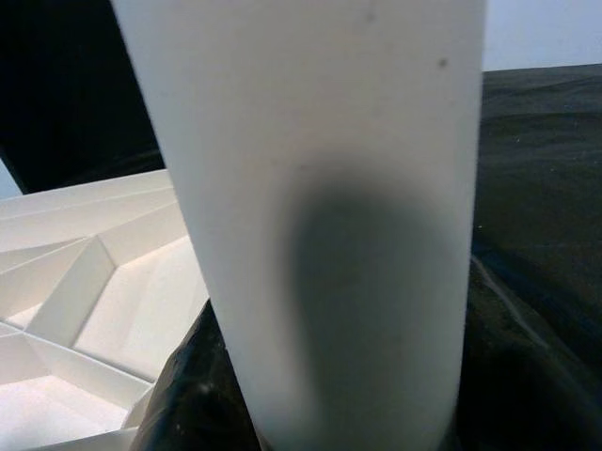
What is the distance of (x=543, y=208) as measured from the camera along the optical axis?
11.96 inches

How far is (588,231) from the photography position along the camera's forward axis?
0.278 m

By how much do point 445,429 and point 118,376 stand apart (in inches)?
6.23

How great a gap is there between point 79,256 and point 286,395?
24.1 centimetres

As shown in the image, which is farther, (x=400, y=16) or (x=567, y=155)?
(x=567, y=155)

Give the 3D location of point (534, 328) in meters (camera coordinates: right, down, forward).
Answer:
(0.037, 0.017, 0.060)

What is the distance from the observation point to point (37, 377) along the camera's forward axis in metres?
0.186

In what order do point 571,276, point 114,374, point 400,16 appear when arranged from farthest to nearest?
point 571,276
point 114,374
point 400,16

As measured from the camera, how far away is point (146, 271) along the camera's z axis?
0.856 feet

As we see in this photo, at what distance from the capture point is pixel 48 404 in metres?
0.172

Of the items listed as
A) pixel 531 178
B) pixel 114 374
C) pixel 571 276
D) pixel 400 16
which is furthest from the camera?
pixel 531 178

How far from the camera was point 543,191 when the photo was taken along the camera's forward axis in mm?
327

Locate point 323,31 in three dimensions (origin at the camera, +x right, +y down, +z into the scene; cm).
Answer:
(0.2, -2.1, 4.1)

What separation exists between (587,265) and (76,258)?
0.330 meters

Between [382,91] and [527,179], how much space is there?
0.360 m

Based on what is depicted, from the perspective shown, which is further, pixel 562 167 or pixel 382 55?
pixel 562 167

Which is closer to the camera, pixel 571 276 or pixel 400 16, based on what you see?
pixel 400 16

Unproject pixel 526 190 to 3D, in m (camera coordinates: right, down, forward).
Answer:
(0.196, -0.027, 0.329)

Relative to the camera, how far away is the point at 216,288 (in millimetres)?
55

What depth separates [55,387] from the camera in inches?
7.12

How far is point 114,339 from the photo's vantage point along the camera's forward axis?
0.201m
